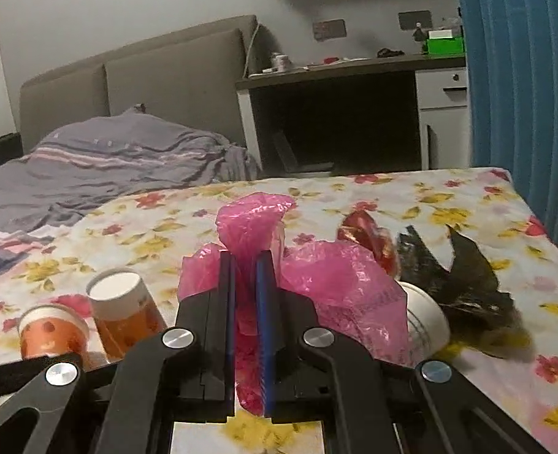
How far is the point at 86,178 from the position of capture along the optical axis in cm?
148.3

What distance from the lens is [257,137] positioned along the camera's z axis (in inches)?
61.35

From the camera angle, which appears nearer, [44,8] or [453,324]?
[453,324]

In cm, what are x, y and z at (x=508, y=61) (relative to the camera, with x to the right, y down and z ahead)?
(60.9, -39.8, 78.3)

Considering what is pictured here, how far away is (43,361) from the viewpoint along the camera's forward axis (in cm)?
20.7

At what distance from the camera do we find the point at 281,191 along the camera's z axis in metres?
0.686

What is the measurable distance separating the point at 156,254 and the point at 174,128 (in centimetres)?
137.5

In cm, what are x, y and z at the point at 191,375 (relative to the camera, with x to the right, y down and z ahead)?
(-1.7, 3.0, 7.1)

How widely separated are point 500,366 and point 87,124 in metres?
2.081

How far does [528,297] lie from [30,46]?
3159mm

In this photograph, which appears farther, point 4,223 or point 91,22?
point 91,22

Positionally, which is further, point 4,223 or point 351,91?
point 351,91

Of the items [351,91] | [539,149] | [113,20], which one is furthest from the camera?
[113,20]

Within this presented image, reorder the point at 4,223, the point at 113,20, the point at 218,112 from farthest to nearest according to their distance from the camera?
the point at 113,20 → the point at 218,112 → the point at 4,223

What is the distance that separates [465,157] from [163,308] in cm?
132.7

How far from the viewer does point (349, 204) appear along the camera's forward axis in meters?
0.593

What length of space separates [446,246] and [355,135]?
135.3cm

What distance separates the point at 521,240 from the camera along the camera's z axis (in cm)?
40.2

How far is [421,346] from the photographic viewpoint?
25.2 cm

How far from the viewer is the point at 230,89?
5.682ft

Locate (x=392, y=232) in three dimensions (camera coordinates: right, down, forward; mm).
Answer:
(150, 10, 491)

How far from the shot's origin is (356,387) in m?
0.065

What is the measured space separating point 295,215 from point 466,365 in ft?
1.204
